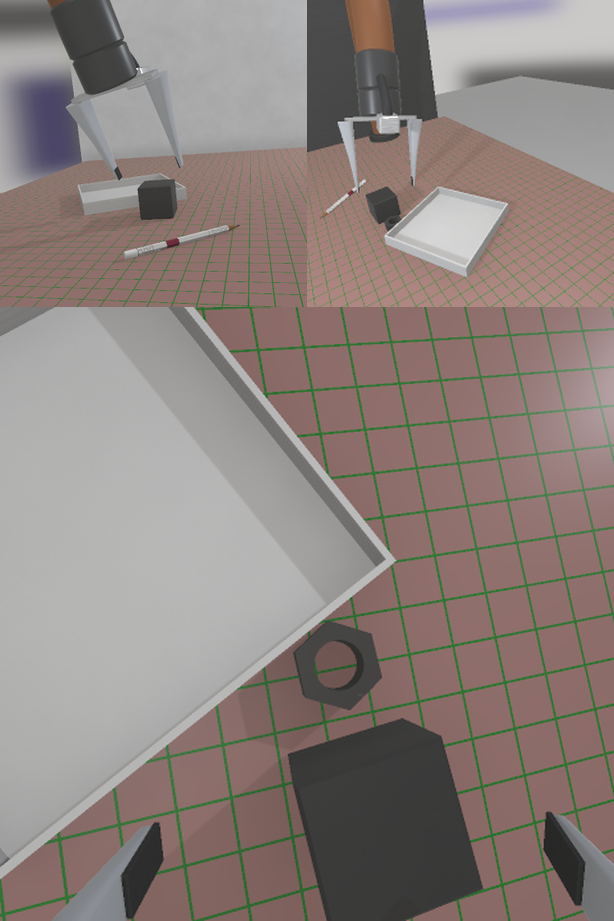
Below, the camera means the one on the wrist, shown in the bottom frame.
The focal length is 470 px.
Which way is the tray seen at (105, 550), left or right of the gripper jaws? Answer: Left.
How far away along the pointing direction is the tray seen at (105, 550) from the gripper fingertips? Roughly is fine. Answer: 6 cm.
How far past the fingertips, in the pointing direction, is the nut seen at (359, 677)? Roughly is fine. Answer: 5 cm.
